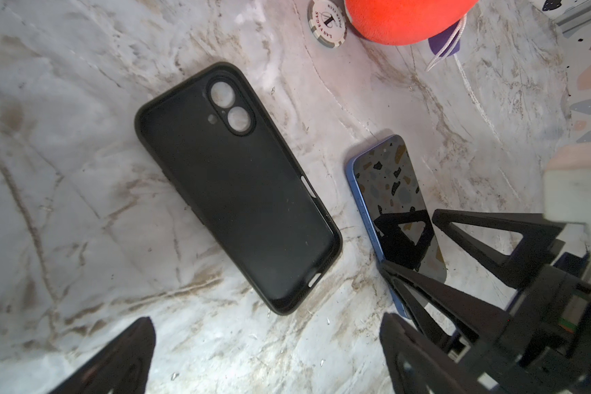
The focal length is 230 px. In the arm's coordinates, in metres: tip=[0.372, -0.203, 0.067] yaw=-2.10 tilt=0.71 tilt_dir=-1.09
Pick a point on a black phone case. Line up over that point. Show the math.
Black phone case: at (234, 174)
Spot straight below the gripper: (226, 295)
Error right in the image ~ 0.003 m
Error up in the image ~ 0.072 m
Image right, in the arm's axes = (cos(yaw), sin(yaw)) = (cos(-2.10), sin(-2.10)) = (-0.505, -0.863)
Image up, in the arm's axes = (-sin(yaw), cos(yaw)) = (0.863, -0.505)
Move = error right * image right + error up * image up = 0.003 * (-0.505, -0.863) + 0.072 * (0.863, -0.505) = (0.061, -0.039) m
Target = tip + move = (0.372, -0.203) + (0.061, -0.039) = (0.433, -0.242) m
Distance to move = sqrt(0.061**2 + (-0.039)**2) = 0.072 m
Lined up before the move (within 0.02 m)? 0.072 >= 0.02, so no
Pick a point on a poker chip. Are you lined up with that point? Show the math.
Poker chip: at (326, 17)
Spot straight below the gripper: (226, 295)
Error right in the image ~ 0.078 m
Error up in the image ~ 0.203 m
Image right, in the arm's axes = (cos(yaw), sin(yaw)) = (cos(-2.10), sin(-2.10)) = (-0.505, -0.863)
Image up, in the arm's axes = (-sin(yaw), cos(yaw)) = (0.863, -0.505)
Move = error right * image right + error up * image up = 0.078 * (-0.505, -0.863) + 0.203 * (0.863, -0.505) = (0.136, -0.170) m
Target = tip + move = (0.372, -0.203) + (0.136, -0.170) = (0.508, -0.373) m
Distance to move = sqrt(0.136**2 + (-0.170)**2) = 0.218 m
Lined up (within 0.02 m)? 0.218 >= 0.02, so no
